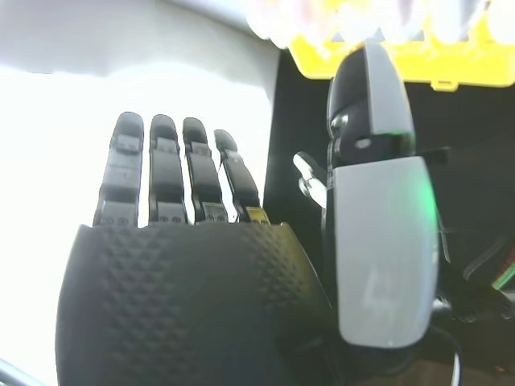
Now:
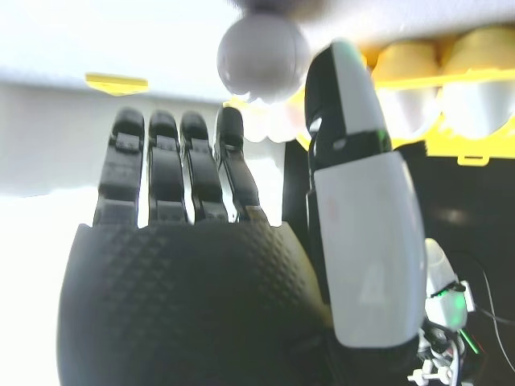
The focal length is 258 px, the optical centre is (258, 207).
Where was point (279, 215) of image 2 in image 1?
[264, 145]
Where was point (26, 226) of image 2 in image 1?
[26, 103]
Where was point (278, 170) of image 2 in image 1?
[268, 102]
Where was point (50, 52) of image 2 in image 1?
out of view
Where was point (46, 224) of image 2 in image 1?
[45, 105]
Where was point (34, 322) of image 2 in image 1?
[30, 202]
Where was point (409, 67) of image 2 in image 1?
out of view
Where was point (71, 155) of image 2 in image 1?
[73, 39]
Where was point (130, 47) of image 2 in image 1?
out of view
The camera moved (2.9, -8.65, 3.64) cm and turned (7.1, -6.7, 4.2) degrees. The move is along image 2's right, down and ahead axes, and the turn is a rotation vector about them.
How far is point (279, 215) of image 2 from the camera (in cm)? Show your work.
Match in image 1: (264, 145)
Lens distortion: small
Corrected for the turn = (264, 145) rotated by (-7.1, 6.7, -4.2) degrees = (291, 176)
Disparity in y = 176 - 215 = -39 px
Pixels from centre = 176 - 207 = -31 px
Depth = (focal length * move down - pixels from centre * move ahead) / disparity = (258 * (-8.65) - (-31) * 3.64) / (-39) = (-2231.7 - (-112.84)) / (-39) = -2118.86 / (-39) = 54.3 cm
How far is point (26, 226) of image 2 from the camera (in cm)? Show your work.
Match in image 1: (26, 103)
Lens distortion: too large to triangulate
Estimated depth ~ 28.5 cm
